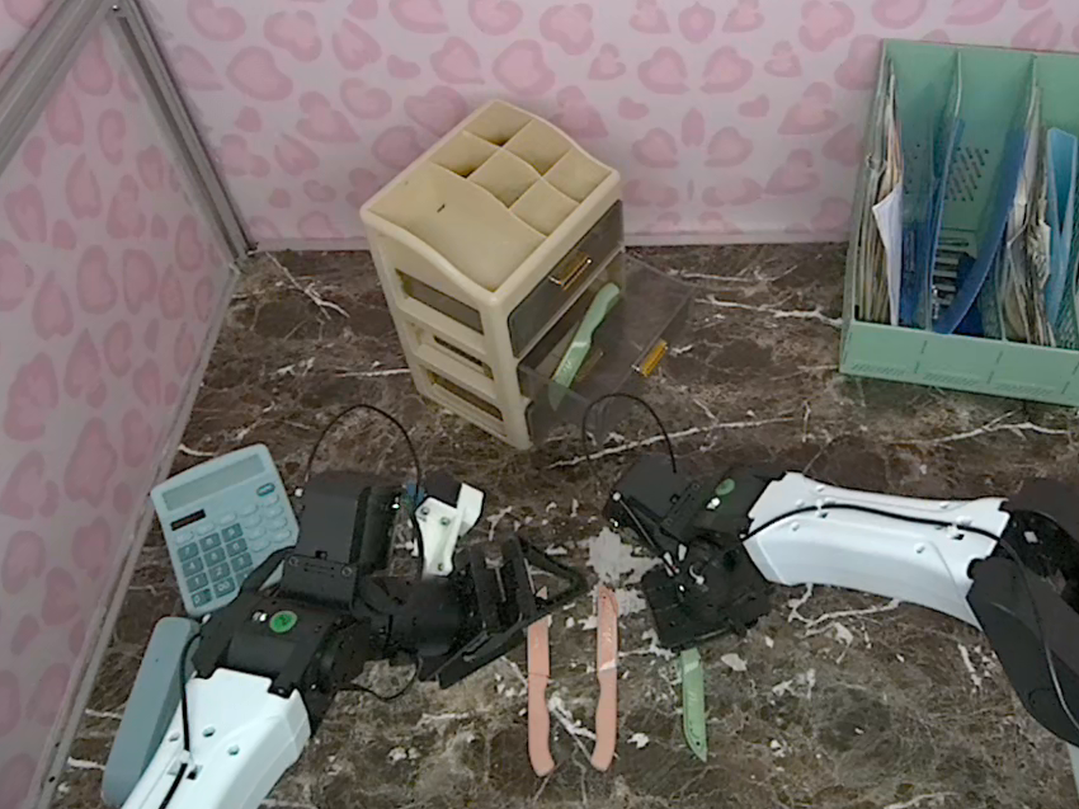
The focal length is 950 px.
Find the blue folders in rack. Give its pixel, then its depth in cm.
(929, 180), 98.6 cm
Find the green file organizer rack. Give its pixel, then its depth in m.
(1016, 211), 0.952 m
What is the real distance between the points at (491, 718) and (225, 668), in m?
0.372
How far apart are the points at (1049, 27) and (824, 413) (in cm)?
49.4
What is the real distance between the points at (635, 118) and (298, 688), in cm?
77.1
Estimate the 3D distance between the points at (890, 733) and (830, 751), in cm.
5.8
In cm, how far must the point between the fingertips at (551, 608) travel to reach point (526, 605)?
10.5
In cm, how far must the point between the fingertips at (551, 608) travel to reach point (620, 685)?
15.4
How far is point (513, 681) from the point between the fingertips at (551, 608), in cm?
15.4
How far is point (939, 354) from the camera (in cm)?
104.4
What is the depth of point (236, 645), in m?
0.553
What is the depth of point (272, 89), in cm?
109.0
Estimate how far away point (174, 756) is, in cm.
49.6
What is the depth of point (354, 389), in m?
1.094
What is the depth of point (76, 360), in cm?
94.8
